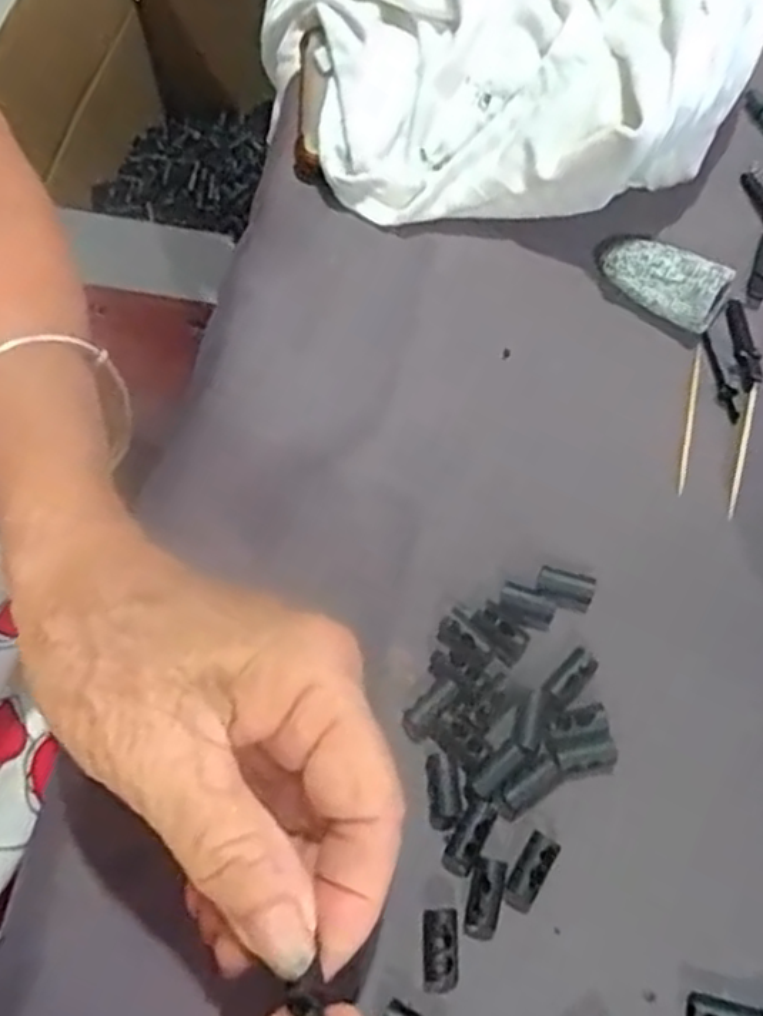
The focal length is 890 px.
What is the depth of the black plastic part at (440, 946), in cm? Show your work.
Edges: (440, 908), (440, 993)
True span ≈ 2.4 cm
Span in the image = 993 − 908 = 85 px
Distance = focal length × true span ÷ span in the image = 890 × 2.4 ÷ 85 = 25.1 cm
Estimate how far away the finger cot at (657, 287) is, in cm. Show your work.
Edges: (596, 254), (722, 306)
True span ≈ 5.1 cm
Span in the image = √((722 − 596)² + (306 − 254)²) = 136 px
Distance = focal length × true span ÷ span in the image = 890 × 5.1 ÷ 136 = 33.4 cm
